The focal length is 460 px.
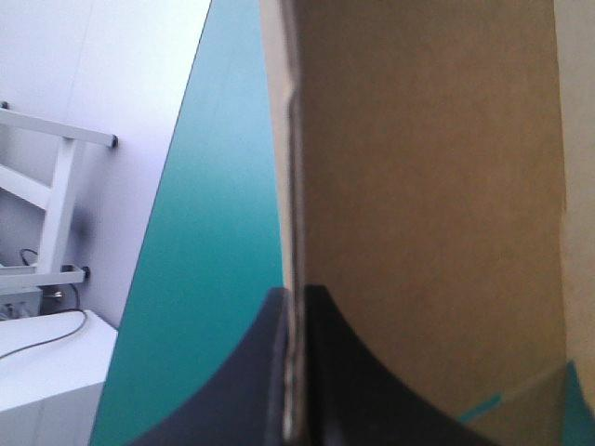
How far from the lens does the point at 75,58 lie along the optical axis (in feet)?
7.341

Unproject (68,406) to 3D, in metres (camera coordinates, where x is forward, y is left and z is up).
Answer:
(1.383, 0.671, -0.616)

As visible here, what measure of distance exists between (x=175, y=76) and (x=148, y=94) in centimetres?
16.2

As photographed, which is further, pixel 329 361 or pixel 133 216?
pixel 133 216

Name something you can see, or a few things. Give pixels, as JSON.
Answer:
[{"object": "brown wall", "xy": [428, 186]}]

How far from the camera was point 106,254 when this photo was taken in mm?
1960

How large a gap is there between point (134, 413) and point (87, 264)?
1.669m

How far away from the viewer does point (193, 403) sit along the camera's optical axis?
7.0cm

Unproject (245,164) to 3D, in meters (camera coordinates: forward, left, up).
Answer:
(0.448, 0.047, 0.034)

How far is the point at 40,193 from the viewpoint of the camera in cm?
218.8

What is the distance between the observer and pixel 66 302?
6.568 feet

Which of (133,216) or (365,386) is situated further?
(133,216)

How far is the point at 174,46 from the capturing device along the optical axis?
1853 mm

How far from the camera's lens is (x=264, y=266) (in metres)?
0.430

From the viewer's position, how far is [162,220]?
1.728 ft

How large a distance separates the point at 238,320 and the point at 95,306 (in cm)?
175.1

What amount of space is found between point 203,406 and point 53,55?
268.7 centimetres

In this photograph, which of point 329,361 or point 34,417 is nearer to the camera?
point 329,361
